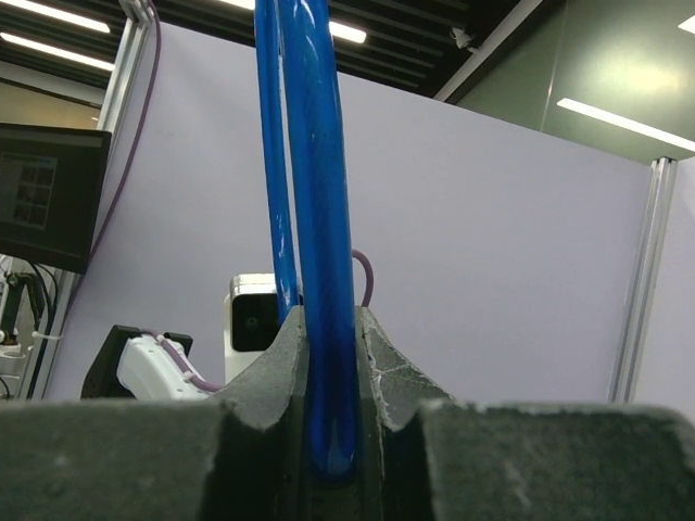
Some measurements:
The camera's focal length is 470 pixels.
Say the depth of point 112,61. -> Looks like 3.685 meters.
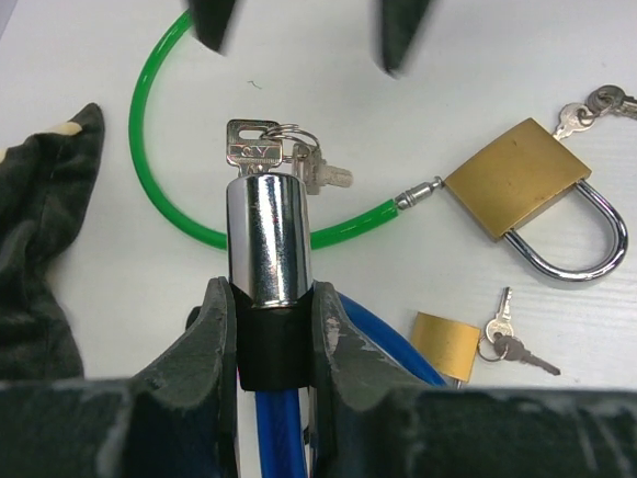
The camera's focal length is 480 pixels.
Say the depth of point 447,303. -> Looks like 0.297 meters.
